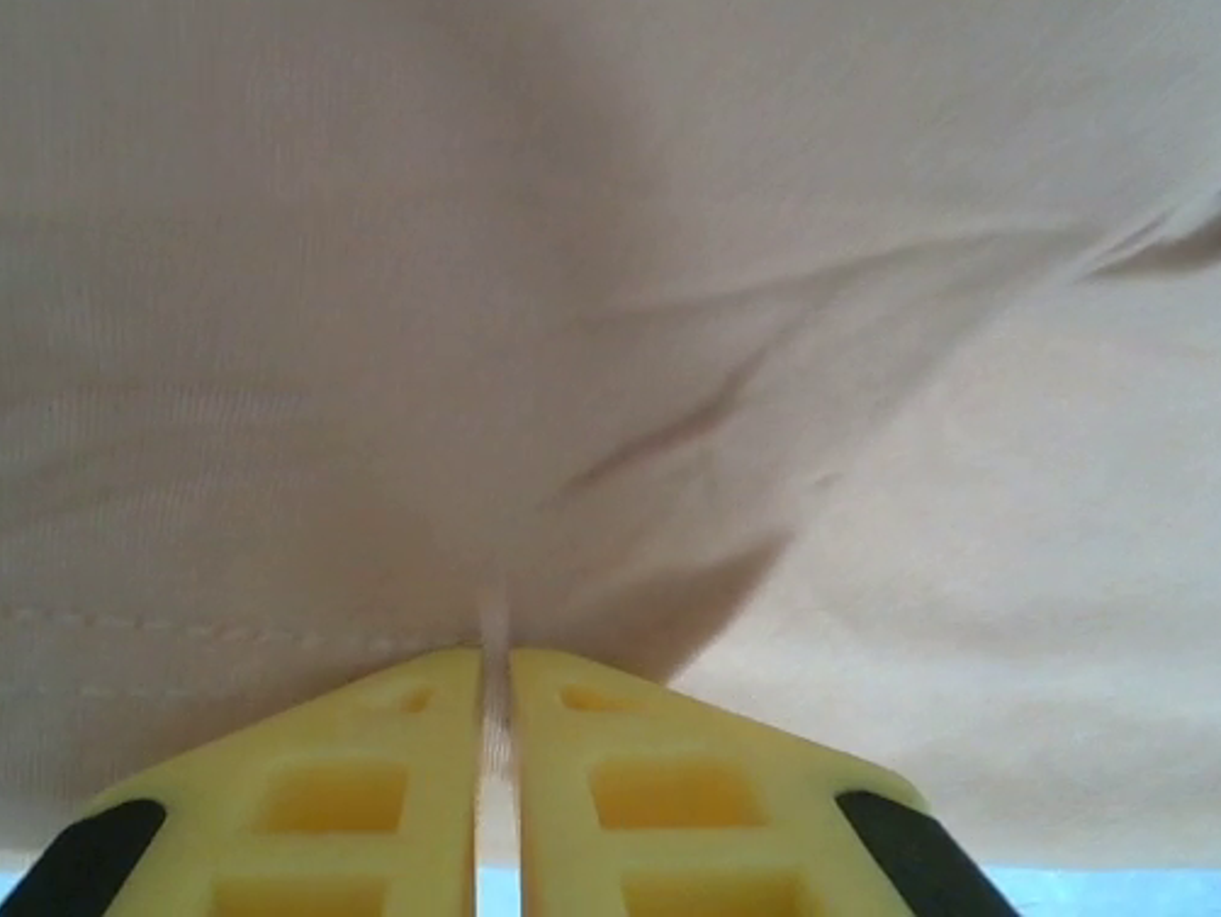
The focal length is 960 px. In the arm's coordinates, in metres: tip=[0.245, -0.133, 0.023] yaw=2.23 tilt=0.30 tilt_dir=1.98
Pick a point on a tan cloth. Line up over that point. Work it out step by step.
Tan cloth: pixel (317, 193)
Where the gripper would land: (481, 655)
Error right in the picture ~ -0.011 m
Error up in the picture ~ 0.051 m
Picture right, in the arm's axes = (cos(yaw), sin(yaw)) = (cos(2.23), sin(2.23)) = (-0.612, 0.790)
Picture up, in the arm's axes = (-sin(yaw), cos(yaw)) = (-0.790, -0.612)
Move = error right * picture right + error up * picture up = -0.011 * (-0.612, 0.790) + 0.051 * (-0.790, -0.612) = (-0.034, -0.040) m
Target = tip + move = (0.245, -0.133) + (-0.034, -0.040) = (0.211, -0.173) m
Length of the move = sqrt((-0.034)**2 + (-0.040)**2) = 0.052 m
Already lined up (within 0.02 m)? 0.052 >= 0.02, so no
